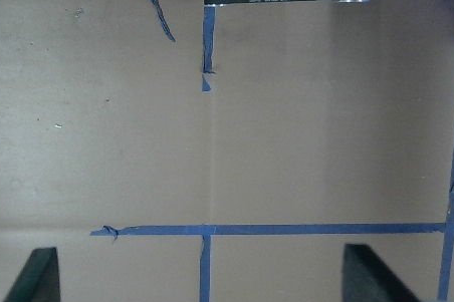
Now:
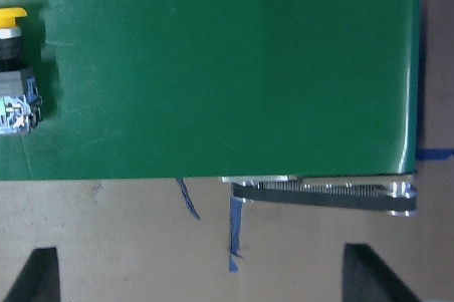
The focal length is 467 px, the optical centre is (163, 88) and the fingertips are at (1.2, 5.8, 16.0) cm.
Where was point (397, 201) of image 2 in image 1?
out of view
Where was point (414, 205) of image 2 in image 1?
out of view
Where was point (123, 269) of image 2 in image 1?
[104, 91]
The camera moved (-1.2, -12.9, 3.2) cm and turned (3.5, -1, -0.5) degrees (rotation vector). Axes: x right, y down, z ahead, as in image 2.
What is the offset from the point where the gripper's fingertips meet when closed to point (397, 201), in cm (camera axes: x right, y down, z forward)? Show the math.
In image 1: out of view, so can't triangulate
Estimated depth: about 32.0 cm
Right of the camera = (x - centre x) * depth / focal length = (397 - 163) * 32.0 / 467 = 16.0 cm
Down from the camera = (y - centre y) * depth / focal length = (201 - 88) * 32.0 / 467 = 7.7 cm
From the fingertips = (right, down, depth) - fingertips = (16.0, 7.7, 32.0) - (1.2, 5.8, 16.0) = (14.8, 1.9, 16.0) cm
Between the fingers? no
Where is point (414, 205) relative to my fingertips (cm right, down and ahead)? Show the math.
In image 1: out of view, so can't triangulate
Estimated depth: about 32.0 cm
Right of the camera = (x - centre x) * depth / focal length = (414 - 163) * 32.0 / 467 = 17.2 cm
Down from the camera = (y - centre y) * depth / focal length = (205 - 88) * 32.0 / 467 = 8.0 cm
From the fingertips = (right, down, depth) - fingertips = (17.2, 8.0, 32.0) - (1.2, 5.8, 16.0) = (16.0, 2.2, 16.0) cm
Between the fingers? no
